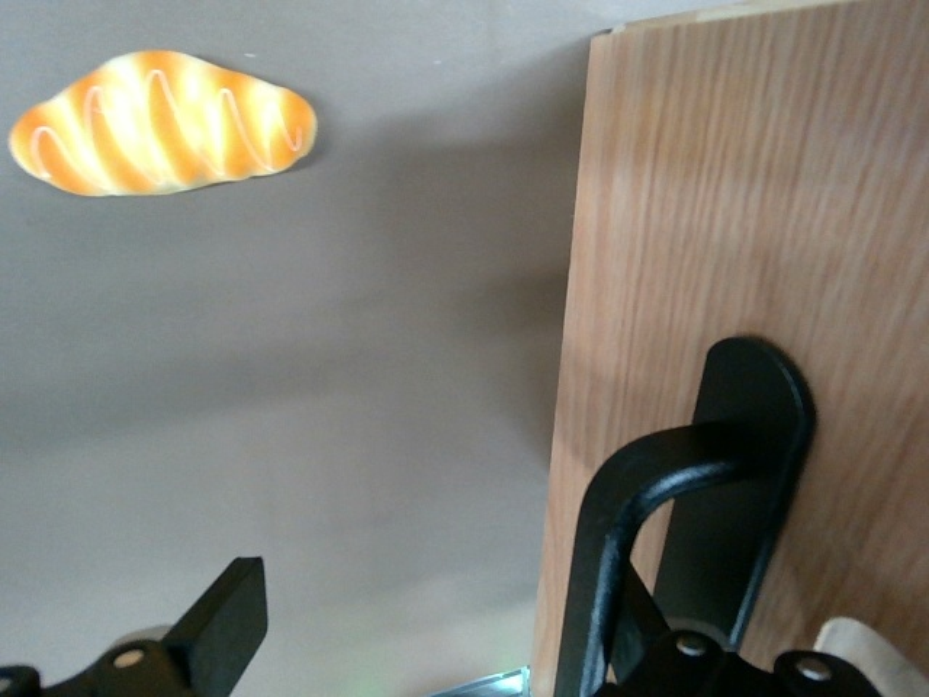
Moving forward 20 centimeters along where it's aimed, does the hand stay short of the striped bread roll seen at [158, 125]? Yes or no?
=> no
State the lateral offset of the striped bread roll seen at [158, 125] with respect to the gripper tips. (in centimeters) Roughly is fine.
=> 13 centimeters left
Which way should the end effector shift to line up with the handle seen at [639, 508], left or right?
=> right
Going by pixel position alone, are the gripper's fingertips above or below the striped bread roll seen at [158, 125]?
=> below
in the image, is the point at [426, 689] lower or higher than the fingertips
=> lower
